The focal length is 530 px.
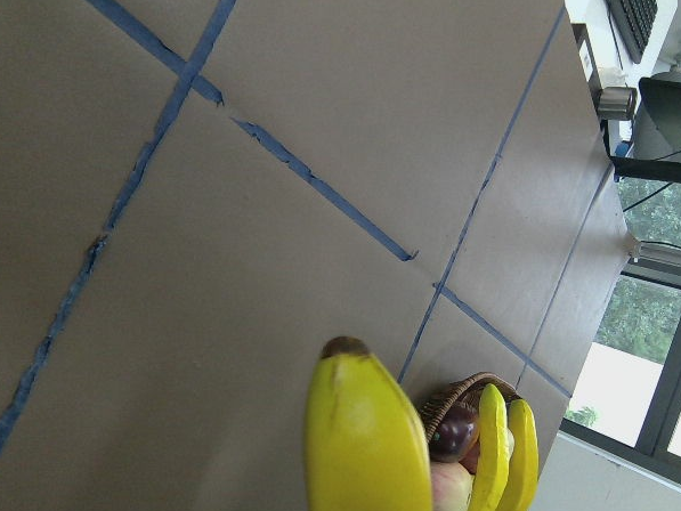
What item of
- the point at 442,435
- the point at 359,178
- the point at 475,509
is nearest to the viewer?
the point at 359,178

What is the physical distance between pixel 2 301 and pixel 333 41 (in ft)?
0.92

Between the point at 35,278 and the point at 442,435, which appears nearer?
the point at 35,278

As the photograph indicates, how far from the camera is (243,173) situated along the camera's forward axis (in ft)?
1.20

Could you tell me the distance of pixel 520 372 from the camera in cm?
91.9

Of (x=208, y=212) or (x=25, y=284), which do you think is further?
(x=208, y=212)

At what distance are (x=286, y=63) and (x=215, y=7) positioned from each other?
6.6 cm

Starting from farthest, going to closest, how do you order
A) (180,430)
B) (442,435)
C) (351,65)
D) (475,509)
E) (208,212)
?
(475,509)
(442,435)
(351,65)
(180,430)
(208,212)

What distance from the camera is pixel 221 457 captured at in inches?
16.51

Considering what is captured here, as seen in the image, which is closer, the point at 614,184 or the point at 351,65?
the point at 351,65

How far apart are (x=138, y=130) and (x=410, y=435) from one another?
22.4 cm

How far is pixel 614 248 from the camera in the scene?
1.19m

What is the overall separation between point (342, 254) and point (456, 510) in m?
0.36

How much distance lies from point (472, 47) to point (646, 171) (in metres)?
0.76

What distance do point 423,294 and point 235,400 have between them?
0.26m

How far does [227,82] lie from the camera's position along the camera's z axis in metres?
0.34

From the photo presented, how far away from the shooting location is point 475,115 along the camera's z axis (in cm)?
58.4

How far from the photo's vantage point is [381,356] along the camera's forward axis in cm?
56.4

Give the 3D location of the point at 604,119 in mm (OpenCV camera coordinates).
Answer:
(483, -250, 985)

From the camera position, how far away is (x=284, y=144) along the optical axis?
38.9cm

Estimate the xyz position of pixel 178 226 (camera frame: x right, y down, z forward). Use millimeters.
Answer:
(-104, -19, 338)

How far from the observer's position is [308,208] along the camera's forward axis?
42.4cm

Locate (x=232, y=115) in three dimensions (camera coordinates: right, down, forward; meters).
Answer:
(-0.071, -0.091, 0.348)
